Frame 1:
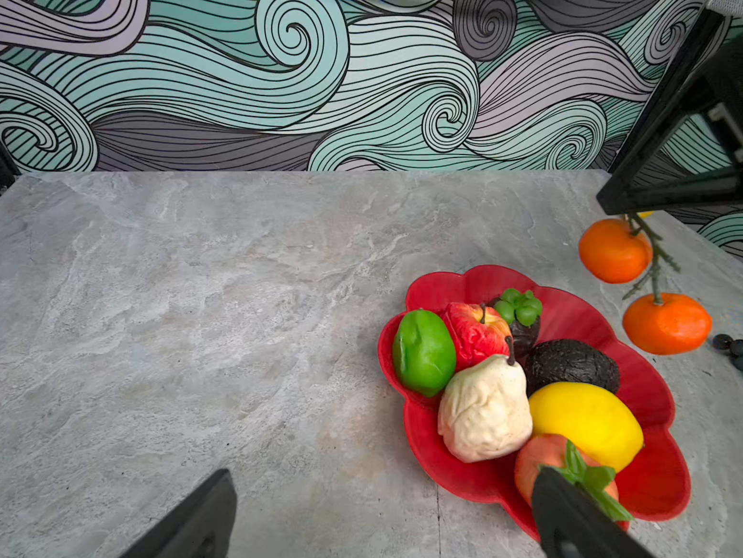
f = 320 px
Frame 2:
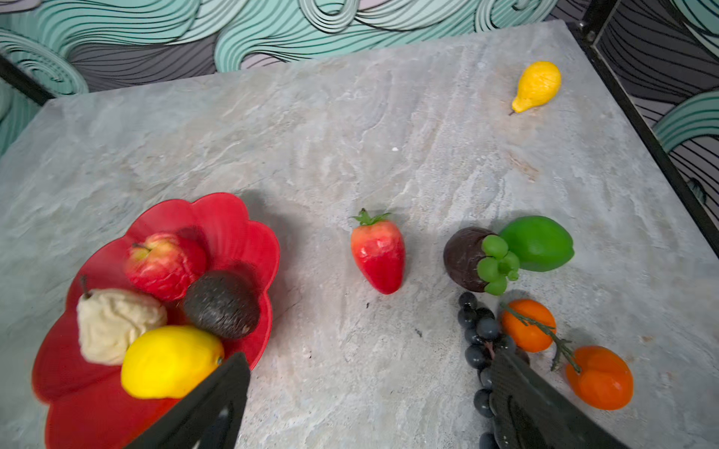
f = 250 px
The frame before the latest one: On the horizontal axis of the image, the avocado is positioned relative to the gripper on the right.
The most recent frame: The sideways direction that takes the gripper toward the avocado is left.
